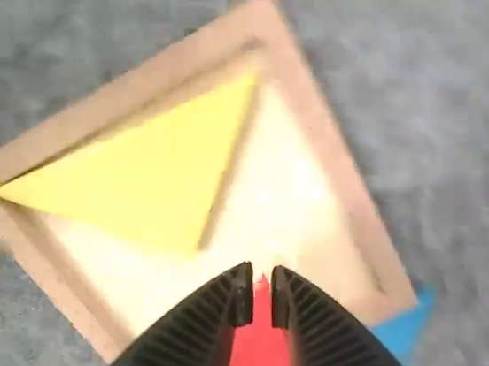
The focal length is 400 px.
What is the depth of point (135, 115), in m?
0.132
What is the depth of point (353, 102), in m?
0.140
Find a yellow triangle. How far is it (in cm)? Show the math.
Location: (146, 186)
Endpoints: (123, 124), (186, 254)
Span in the image = √((186 − 123)² + (254 − 124)²) = 144 px
Real span ≈ 4.9 cm
Depth = focal length × real span / span in the image = 400 × 4.9 / 144 = 13.6 cm
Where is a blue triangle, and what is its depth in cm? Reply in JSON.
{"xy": [404, 327], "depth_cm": 16.4}
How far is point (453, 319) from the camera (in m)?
0.173
